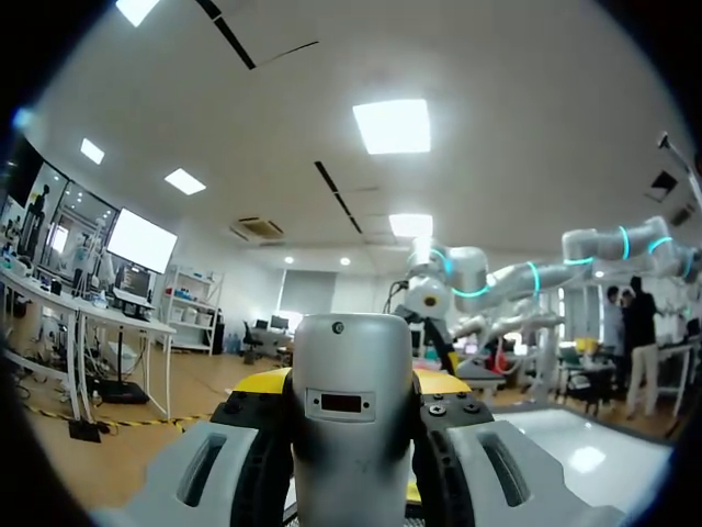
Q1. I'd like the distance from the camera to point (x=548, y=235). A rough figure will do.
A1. Approximately 9 feet

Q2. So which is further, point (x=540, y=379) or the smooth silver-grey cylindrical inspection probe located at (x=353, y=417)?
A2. Point (x=540, y=379)

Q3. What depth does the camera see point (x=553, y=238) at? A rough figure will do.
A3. Approximately 9 feet

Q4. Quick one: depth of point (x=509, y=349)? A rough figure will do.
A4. Approximately 13 feet

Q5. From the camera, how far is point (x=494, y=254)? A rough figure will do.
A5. Approximately 12 feet

